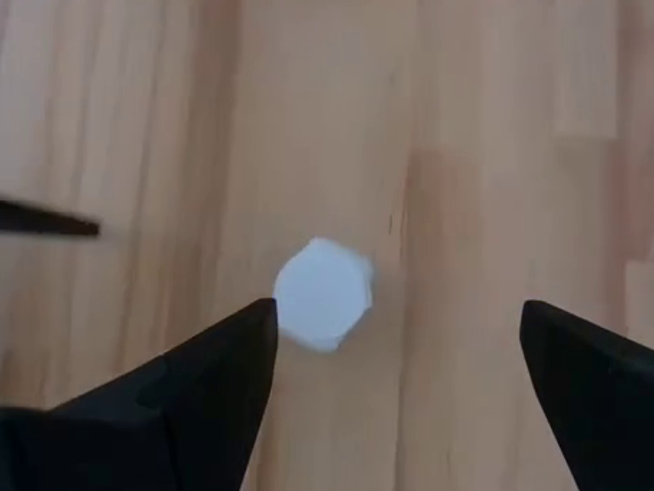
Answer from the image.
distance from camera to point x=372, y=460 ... 27.0 centimeters
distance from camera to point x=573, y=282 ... 27.5 centimeters
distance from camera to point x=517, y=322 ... 27.4 centimeters
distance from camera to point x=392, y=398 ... 27.3 centimeters
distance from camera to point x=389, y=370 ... 27.5 centimeters
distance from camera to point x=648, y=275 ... 27.4 centimeters
